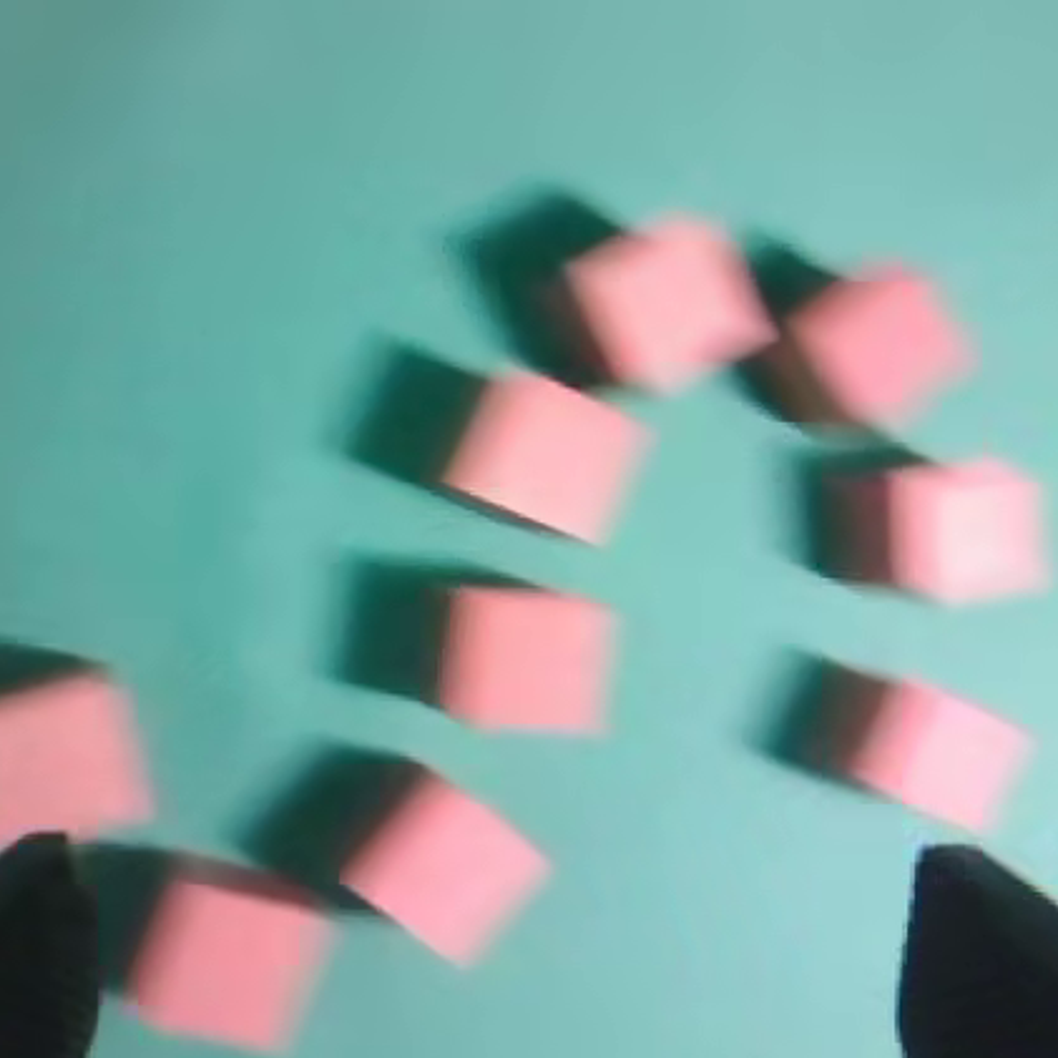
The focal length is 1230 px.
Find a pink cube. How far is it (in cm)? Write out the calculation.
Location: (446, 868)
Opposite edges: (403, 925), (493, 814)
Size in pixels = sqrt((493 - 403)^2 + (925 - 814)^2) = 143 px
Physical size ≈ 3.1 cm
Depth = focal length * physical size / size in pixels = 1230 * 3.1 / 143 = 26.7 cm
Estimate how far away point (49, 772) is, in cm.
24.6
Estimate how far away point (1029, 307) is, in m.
0.341
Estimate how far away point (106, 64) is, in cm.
26.5
